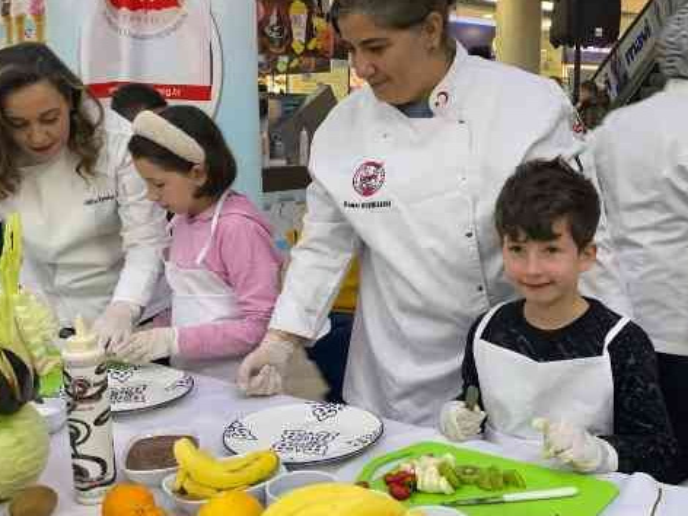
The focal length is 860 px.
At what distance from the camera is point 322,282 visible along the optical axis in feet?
5.70

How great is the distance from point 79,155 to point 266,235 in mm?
465

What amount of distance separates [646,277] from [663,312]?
3.6 inches

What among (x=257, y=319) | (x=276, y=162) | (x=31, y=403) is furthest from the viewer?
(x=276, y=162)

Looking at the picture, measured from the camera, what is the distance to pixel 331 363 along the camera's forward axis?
2.69 metres

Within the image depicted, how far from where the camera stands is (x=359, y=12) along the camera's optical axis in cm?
150

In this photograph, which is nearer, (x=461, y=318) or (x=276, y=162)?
(x=461, y=318)

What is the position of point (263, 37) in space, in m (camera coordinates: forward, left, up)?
(3.71, 0.35, 0.95)

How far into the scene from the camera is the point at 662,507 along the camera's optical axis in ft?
3.47

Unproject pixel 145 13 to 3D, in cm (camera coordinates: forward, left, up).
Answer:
(298, 69, 84)

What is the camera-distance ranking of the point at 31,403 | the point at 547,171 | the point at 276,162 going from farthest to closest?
1. the point at 276,162
2. the point at 547,171
3. the point at 31,403

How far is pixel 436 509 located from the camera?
95cm

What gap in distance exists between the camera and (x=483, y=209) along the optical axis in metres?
1.56

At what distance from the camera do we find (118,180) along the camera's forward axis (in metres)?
1.95

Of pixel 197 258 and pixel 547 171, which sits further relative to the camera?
pixel 197 258

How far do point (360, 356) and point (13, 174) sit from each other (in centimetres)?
87

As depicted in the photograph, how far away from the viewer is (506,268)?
1.44 metres

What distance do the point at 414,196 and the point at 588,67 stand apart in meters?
17.3

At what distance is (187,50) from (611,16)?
5.16 metres

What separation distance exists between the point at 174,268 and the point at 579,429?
3.35 feet

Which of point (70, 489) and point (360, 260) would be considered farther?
point (360, 260)

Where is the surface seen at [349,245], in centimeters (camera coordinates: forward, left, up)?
(176, -1, 3)

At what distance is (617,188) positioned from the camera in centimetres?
212
